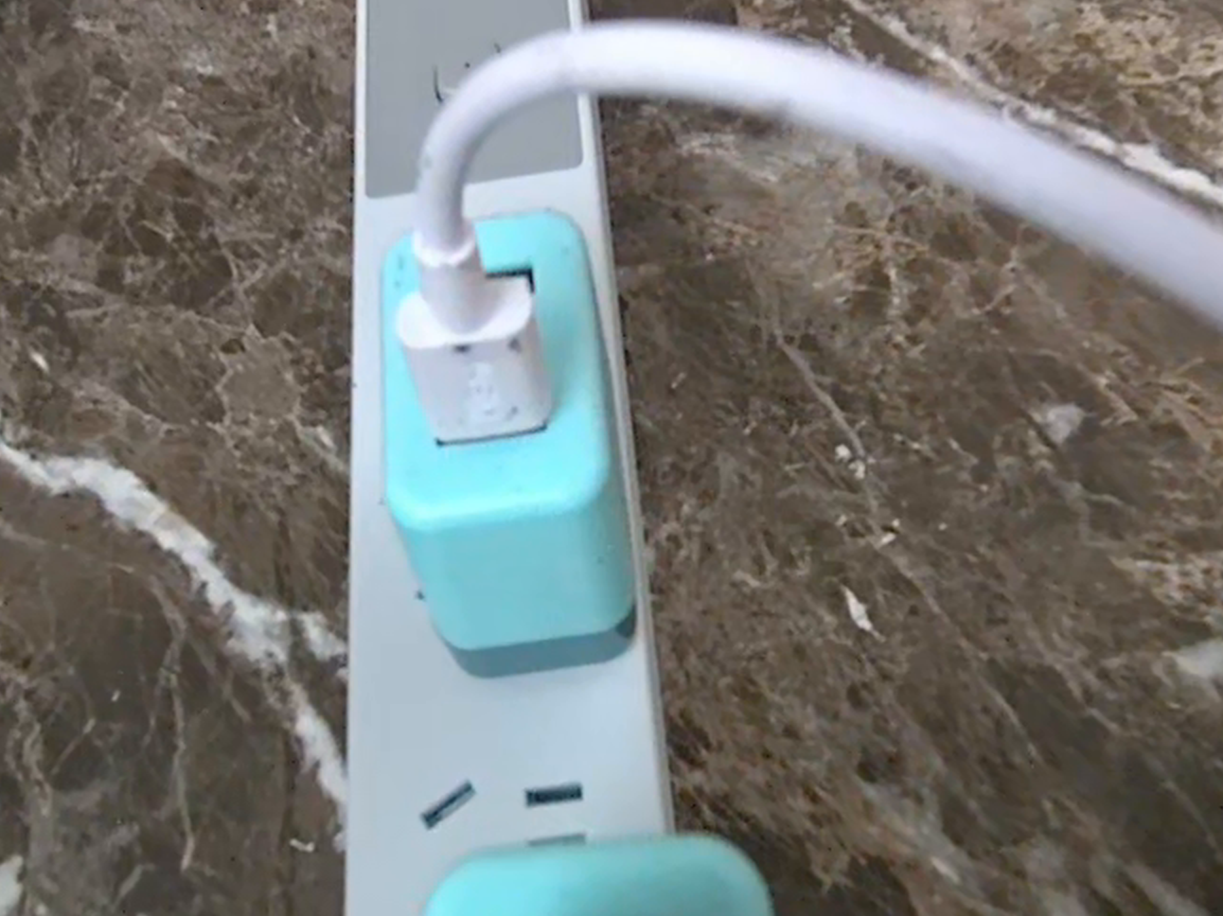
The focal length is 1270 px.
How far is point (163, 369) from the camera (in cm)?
24.6
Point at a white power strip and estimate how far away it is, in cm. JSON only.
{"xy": [478, 763], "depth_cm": 17.2}
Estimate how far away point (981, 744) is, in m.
0.20
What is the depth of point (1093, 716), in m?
0.20
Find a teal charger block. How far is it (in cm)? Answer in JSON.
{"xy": [515, 527], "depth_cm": 14.2}
